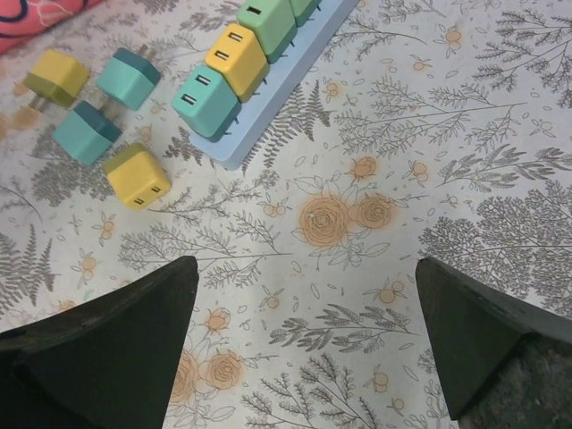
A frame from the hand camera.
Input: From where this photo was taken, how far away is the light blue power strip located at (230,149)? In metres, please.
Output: around 0.318 m
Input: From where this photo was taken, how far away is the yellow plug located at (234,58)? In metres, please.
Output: around 0.286 m
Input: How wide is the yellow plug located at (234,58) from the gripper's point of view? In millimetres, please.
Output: around 45 mm
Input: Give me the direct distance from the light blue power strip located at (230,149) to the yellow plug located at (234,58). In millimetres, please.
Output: around 71 mm
